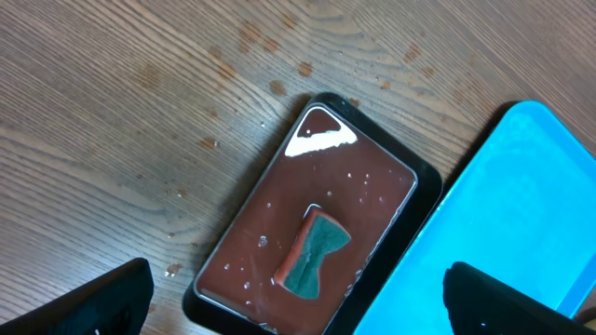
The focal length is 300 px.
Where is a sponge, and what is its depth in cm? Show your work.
Pixel: (323, 236)
Edge pixels: (291, 292), (333, 218)
Span in pixels = √((333 - 291)² + (292 - 218)²) = 85 px
Real span ≈ 9.7 cm
Depth = focal length × real span / span in pixels = 300 × 9.7 / 85 = 34.2 cm
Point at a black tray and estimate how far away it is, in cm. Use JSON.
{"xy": [211, 316], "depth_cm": 32.4}
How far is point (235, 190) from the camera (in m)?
0.331
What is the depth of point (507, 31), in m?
0.389
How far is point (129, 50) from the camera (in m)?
0.293
